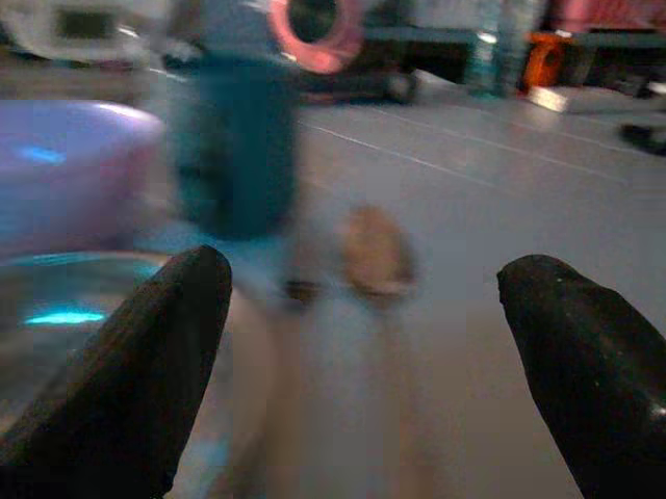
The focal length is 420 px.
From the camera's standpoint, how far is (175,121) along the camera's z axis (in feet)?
0.63

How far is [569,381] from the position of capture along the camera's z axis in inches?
2.74

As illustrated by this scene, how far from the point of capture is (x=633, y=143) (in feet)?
1.42

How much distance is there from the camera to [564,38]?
0.59 metres

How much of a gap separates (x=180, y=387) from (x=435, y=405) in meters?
0.10

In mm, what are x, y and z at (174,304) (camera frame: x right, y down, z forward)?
(-27, 11, 71)

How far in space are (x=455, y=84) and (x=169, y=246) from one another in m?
0.57

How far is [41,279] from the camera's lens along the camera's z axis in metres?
0.16

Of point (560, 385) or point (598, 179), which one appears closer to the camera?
point (560, 385)

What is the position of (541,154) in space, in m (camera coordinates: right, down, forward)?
(0.196, -0.082, 0.391)

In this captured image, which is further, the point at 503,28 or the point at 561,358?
the point at 503,28

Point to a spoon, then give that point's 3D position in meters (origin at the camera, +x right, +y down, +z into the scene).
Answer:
(373, 254), at (0.020, 0.006, 0.204)

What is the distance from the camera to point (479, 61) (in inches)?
23.17

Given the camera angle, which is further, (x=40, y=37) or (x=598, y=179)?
(x=40, y=37)

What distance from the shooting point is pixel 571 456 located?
2.80 inches

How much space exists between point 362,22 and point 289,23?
0.352 ft

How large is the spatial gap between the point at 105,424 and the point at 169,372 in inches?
0.53

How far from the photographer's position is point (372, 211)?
0.768 ft
